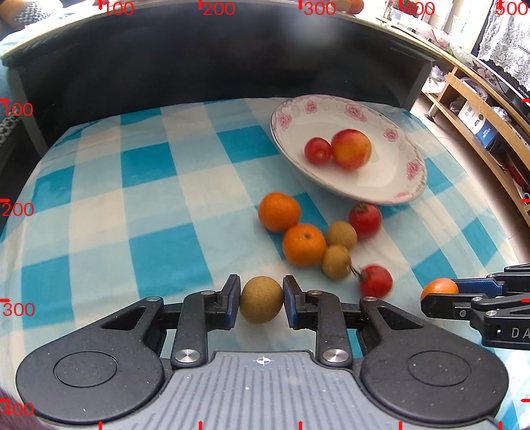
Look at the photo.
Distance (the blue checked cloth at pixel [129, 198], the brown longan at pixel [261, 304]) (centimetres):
15.3
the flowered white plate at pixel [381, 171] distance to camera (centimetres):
26.5
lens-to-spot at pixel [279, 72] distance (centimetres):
29.5
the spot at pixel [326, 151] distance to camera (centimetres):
24.0
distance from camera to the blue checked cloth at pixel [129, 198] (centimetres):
20.2
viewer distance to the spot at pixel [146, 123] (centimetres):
27.0
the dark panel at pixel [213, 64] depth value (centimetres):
26.2
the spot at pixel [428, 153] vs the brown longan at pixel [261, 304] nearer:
brown longan at pixel [261, 304]
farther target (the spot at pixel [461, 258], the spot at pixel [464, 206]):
spot at pixel [464, 206]
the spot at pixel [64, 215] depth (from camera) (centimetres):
17.7
